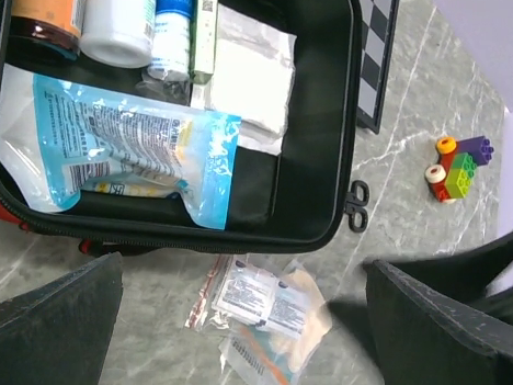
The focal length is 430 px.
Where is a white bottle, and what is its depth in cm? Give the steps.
Position in the image: (120, 19)
Edges: (87, 3), (154, 10)
Size in the image = sqrt((154 - 87)^2 + (10 - 3)^2) = 67 px
Actual size: about 4.0 cm
Distance = focal length * actual size / size in the image = 430 * 4.0 / 67 = 25.7 cm
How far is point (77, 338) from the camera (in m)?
0.114
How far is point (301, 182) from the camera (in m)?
0.375
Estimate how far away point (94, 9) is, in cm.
26.0
